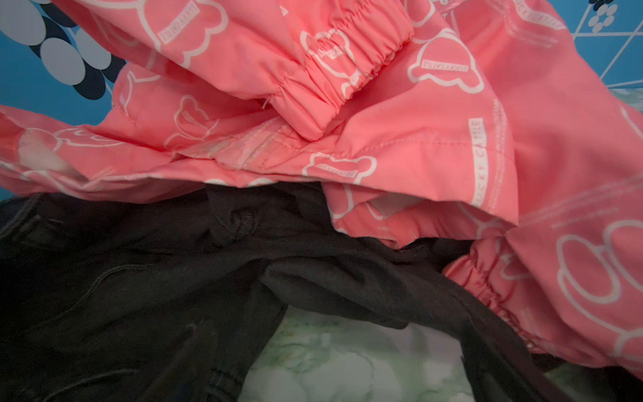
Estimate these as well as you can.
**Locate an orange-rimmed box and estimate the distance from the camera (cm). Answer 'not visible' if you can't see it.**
not visible

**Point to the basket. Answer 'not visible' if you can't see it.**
not visible

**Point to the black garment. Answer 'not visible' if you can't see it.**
(117,286)

